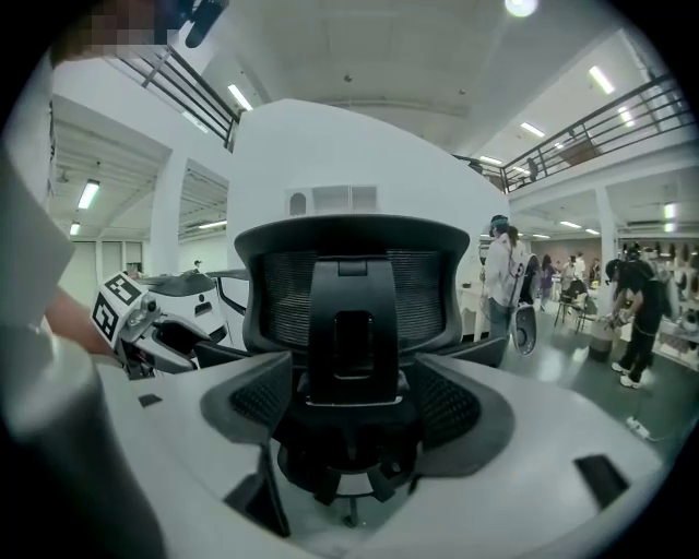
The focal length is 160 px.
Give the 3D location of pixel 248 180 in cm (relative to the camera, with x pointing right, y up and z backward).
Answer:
(-137.8, 126.2, -184.5)

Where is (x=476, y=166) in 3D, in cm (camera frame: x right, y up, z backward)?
(352.6, 301.7, -345.9)

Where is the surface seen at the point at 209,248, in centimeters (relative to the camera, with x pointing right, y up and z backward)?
(-432.4, 78.6, -410.9)

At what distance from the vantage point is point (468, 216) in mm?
1803

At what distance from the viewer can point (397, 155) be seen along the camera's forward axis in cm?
170.2

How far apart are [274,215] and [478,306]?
101.31 inches

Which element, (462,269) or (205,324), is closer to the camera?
(205,324)

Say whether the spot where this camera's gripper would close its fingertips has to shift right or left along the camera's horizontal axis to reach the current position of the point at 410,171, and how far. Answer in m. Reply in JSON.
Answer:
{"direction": "right", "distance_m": 0.713}

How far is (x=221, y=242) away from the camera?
404.9 centimetres

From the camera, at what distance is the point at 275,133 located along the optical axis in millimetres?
1744

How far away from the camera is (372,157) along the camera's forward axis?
1688 mm

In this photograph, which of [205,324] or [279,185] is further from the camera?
[279,185]

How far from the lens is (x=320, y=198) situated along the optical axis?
5.620 ft

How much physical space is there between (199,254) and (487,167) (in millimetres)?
9260

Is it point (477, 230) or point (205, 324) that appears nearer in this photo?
point (205, 324)

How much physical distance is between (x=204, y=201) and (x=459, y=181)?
4799mm

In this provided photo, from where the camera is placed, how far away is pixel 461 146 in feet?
15.313

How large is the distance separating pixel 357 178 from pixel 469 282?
6.131 ft

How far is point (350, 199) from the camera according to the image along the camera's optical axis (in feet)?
5.327

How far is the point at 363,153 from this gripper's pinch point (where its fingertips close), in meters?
2.160

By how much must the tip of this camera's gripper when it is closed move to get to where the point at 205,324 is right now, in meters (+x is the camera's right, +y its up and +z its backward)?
(-0.976, -0.292, -0.776)

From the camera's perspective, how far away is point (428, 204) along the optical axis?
1768 mm

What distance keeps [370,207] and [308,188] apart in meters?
0.707

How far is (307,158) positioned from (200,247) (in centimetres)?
493.0

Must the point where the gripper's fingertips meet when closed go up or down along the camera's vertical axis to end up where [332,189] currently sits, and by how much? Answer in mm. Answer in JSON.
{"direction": "up", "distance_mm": 953}
